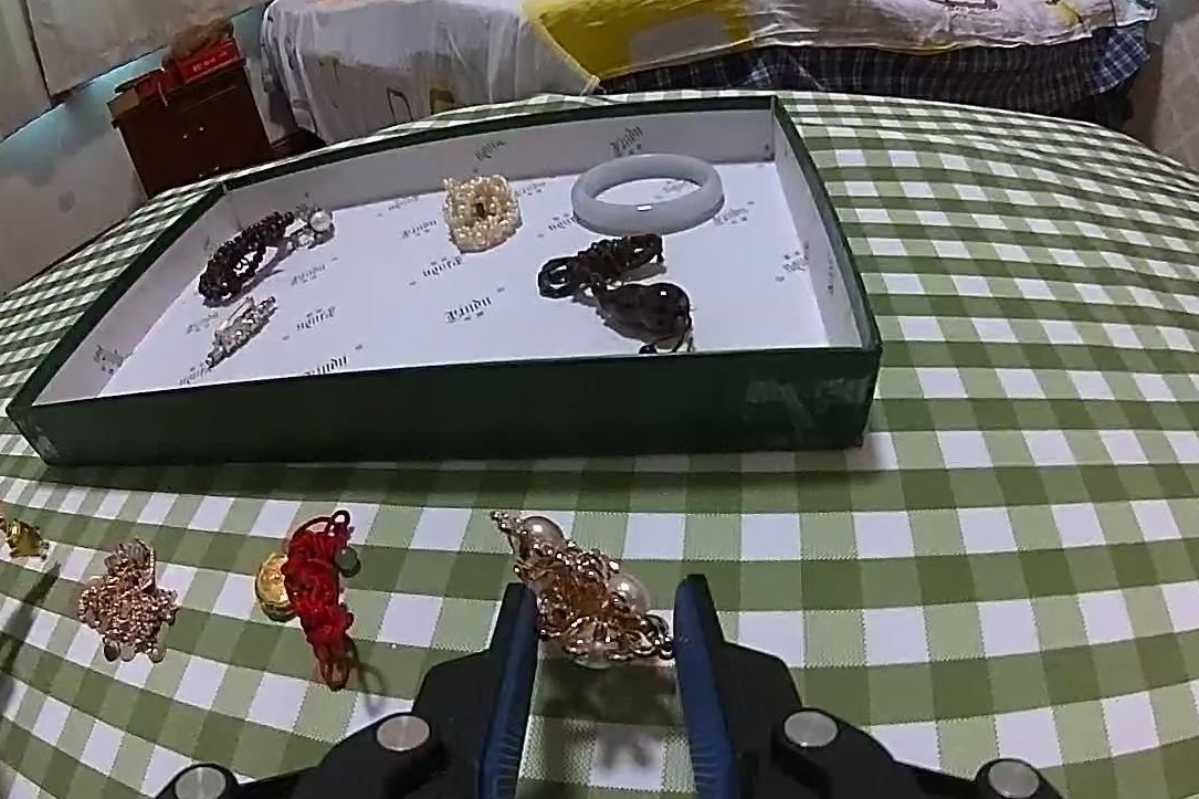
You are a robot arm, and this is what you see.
**If you removed whichever of the dark wooden nightstand at [196, 130] or the gold pearl brooch at [479, 206] is further left in the image, which would remain?**
the gold pearl brooch

**If some code reports x(the dark wooden nightstand at [196, 130]) < x(the gold pearl brooch at [479, 206]) for this photo, which way across the image, right or left, does its x-axis run?**
right

**Suppose a cable pulls the dark pendant at [644, 311] and the dark wooden nightstand at [196, 130] toward the lens at the same speed. Does the dark pendant at [644, 311] arrive first?**
yes

**Suppose someone insists the dark pendant at [644, 311] is not farther from the camera than the dark wooden nightstand at [196, 130]. Are they right or wrong?**
right

